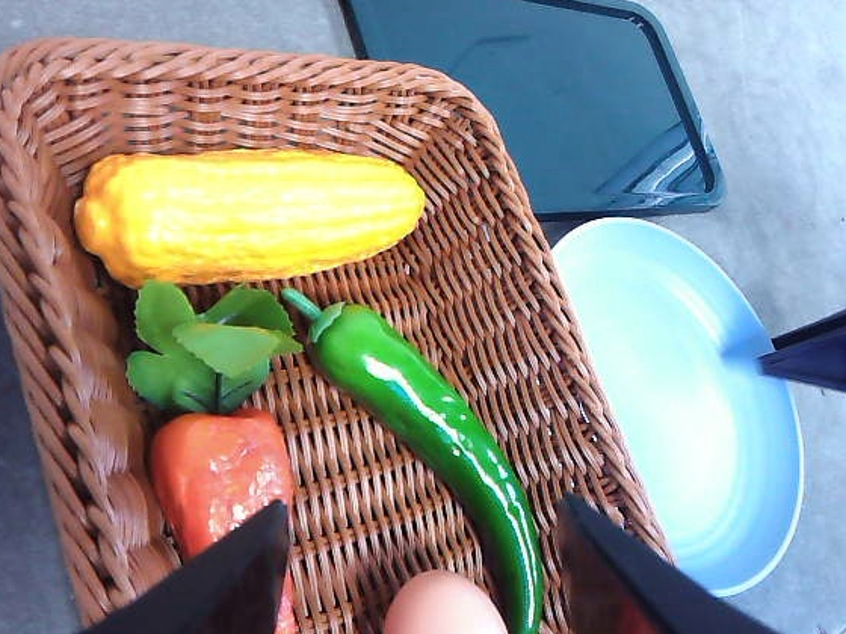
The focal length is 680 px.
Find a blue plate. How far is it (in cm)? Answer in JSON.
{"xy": [686, 396], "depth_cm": 40.1}
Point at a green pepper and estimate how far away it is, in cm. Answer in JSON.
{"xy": [429, 426], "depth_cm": 26.1}
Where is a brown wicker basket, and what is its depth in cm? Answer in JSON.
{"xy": [26, 289], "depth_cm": 18.1}
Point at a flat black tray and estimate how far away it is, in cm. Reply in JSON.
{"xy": [535, 80], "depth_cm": 42.0}
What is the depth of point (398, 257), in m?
0.313
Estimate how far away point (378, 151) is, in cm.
30.0
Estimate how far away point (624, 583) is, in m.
0.092
